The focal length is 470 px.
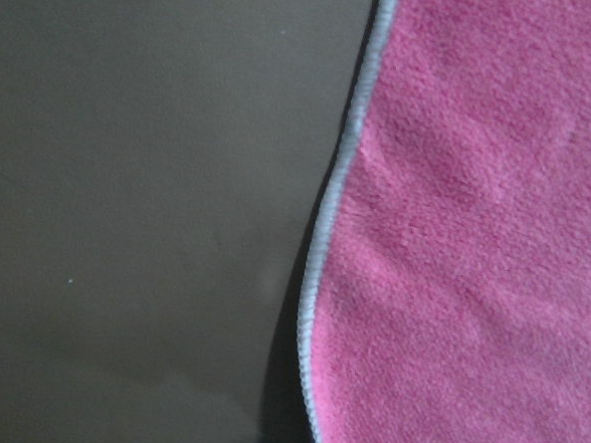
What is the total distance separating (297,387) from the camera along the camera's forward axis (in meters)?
0.173

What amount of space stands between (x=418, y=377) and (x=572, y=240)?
7.6 centimetres

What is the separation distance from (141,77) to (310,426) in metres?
0.136

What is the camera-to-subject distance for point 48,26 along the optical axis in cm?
14.5

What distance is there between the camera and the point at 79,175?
15.3 cm

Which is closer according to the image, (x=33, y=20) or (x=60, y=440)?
(x=33, y=20)

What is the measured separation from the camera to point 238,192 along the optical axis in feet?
0.525

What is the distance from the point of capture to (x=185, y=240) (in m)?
0.160

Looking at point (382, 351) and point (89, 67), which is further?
point (382, 351)

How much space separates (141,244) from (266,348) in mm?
58

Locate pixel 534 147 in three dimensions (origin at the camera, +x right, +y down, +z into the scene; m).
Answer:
(0.084, -0.026, 0.166)

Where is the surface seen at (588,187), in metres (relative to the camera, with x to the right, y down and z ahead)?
(0.106, -0.012, 0.171)

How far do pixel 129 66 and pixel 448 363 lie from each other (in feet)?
0.504

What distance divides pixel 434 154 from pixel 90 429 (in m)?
0.156

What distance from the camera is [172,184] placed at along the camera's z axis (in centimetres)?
15.7

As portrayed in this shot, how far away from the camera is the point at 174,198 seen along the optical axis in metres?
0.158

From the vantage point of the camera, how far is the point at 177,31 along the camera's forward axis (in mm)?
150

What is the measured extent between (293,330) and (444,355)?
0.057 m

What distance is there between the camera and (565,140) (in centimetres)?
16.7

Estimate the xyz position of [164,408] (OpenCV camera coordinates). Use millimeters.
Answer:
(-48, 68, 168)
